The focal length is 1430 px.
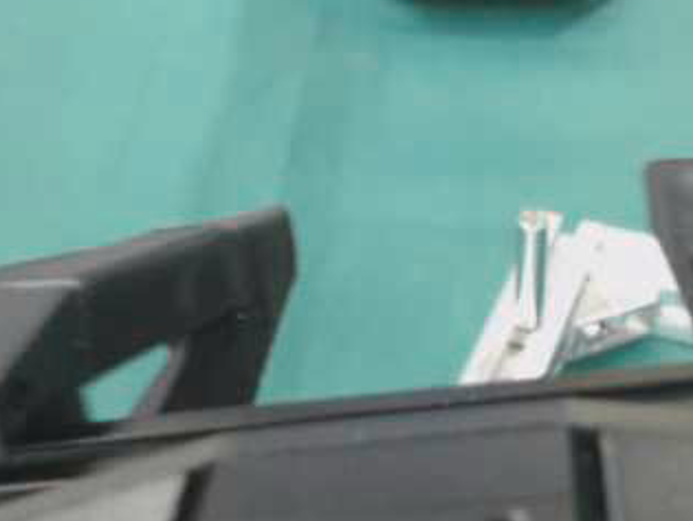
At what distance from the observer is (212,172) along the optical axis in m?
0.497

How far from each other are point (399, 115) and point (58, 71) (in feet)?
0.426

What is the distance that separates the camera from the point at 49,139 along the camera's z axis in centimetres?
51.4

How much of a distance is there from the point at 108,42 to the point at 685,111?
0.727ft

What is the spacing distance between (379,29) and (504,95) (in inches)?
2.55

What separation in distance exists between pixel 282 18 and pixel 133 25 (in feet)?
0.191

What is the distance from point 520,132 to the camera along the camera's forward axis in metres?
0.514

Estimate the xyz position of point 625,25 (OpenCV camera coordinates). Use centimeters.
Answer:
(11.2, -9.5, 57.2)

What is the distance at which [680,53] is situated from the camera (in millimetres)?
556

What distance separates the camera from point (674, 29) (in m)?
0.569

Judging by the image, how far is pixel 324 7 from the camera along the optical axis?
22.87 inches

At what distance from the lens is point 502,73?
21.42 inches

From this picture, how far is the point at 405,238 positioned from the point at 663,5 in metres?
0.189

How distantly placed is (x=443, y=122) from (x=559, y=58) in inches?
2.55

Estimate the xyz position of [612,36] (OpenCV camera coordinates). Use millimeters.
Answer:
(106, -90, 566)

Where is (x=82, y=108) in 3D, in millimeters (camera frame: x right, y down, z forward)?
(-95, -55, 528)

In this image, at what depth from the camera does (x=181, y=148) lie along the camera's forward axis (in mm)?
509

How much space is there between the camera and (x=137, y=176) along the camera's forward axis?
0.495 metres
